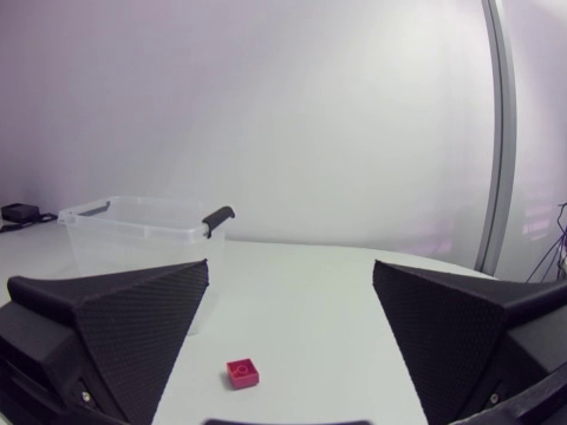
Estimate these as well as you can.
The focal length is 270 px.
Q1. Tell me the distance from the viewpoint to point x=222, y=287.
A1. 52.8 centimetres

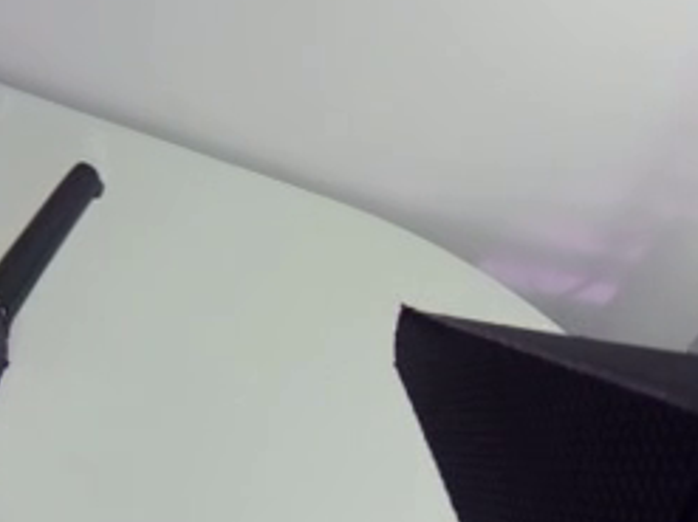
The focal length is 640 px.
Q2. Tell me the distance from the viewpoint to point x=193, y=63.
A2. 64.0 centimetres

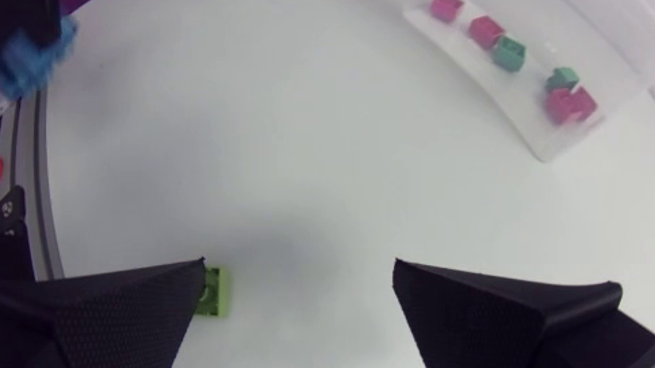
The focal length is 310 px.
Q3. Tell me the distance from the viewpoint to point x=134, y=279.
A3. 5.8 centimetres

